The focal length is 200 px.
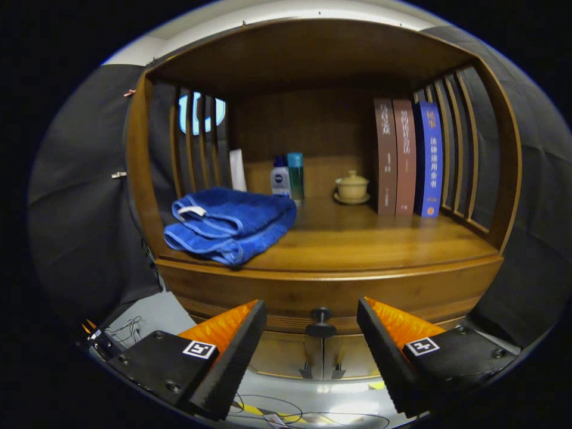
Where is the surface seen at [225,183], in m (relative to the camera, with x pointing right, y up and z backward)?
(-0.160, 0.093, -0.493)

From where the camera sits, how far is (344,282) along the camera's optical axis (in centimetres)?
18.3

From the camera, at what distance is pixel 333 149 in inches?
18.76

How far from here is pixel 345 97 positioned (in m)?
0.410

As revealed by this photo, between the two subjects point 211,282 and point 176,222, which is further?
point 176,222

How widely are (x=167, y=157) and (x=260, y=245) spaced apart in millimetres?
988

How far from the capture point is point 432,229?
0.832 ft

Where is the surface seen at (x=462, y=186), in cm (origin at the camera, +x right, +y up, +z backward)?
(33.0, 6.9, -25.3)

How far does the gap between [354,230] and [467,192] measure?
22.8 centimetres

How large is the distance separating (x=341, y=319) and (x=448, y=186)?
36.9 centimetres

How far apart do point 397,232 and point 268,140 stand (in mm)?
423

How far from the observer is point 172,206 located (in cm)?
28.8

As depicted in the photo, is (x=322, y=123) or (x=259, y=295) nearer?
(x=259, y=295)

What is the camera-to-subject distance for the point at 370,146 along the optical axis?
1.469 ft

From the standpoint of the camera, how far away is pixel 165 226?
0.920ft

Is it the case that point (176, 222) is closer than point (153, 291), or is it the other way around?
point (176, 222)

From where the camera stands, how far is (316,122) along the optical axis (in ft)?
1.501
